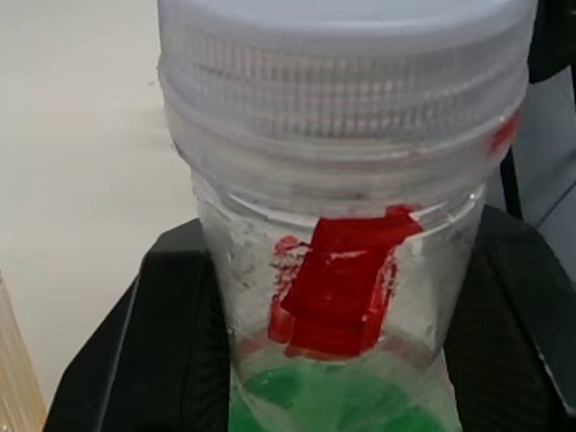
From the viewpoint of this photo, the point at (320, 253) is 62 millimeters away.
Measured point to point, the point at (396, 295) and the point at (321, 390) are 18 millimeters apart.
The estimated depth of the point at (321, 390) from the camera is 78 millimeters.
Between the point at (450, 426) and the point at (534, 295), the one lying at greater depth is the point at (450, 426).
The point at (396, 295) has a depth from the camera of 67 millimeters.
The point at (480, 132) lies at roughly 58 millimeters from the camera.
